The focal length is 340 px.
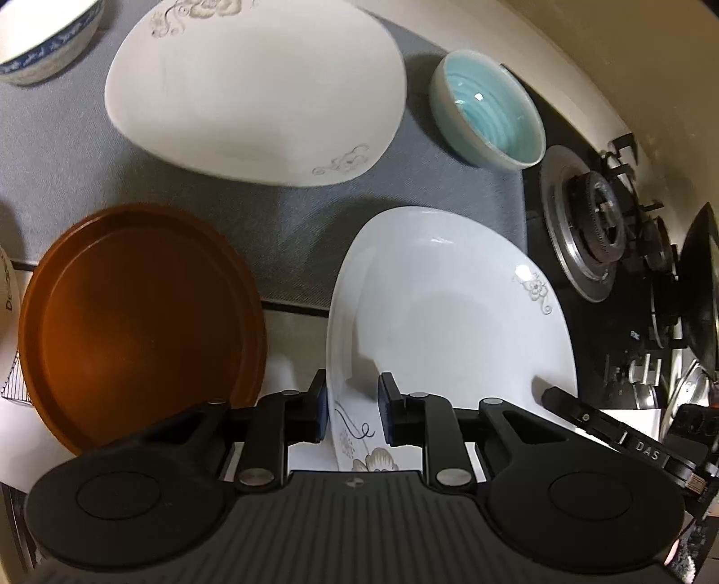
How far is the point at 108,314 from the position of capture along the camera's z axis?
0.139 m

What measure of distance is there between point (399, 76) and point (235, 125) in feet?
0.376

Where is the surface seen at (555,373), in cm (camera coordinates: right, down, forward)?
(14.8, 5.3, 21.7)

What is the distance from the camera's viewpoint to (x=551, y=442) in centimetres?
7.2

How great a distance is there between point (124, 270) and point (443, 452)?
0.541ft

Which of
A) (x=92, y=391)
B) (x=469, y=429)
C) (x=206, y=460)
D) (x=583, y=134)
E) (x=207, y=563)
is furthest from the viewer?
(x=583, y=134)

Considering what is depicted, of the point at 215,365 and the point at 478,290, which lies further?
the point at 478,290

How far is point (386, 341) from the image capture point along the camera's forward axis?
16.7 cm

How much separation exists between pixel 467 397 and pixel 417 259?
0.088 meters

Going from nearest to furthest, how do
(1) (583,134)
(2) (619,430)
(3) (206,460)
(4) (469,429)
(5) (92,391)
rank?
(3) (206,460) → (4) (469,429) → (5) (92,391) → (2) (619,430) → (1) (583,134)

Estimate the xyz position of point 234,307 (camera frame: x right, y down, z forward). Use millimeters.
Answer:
(-62, 3, 164)

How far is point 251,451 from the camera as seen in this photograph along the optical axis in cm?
7.0

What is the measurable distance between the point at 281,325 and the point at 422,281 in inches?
3.12

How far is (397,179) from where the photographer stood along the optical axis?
0.726 feet

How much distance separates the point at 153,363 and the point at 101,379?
0.105ft

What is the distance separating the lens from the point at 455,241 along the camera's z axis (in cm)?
19.2

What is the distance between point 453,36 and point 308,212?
301 mm

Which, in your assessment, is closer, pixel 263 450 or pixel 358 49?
pixel 263 450

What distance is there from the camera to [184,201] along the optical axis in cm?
16.1

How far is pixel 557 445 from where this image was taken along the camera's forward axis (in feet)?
0.211

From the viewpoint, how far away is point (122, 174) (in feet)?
0.476

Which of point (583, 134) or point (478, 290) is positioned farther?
point (583, 134)

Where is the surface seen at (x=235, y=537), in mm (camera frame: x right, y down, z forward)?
(-20, 39, 43)
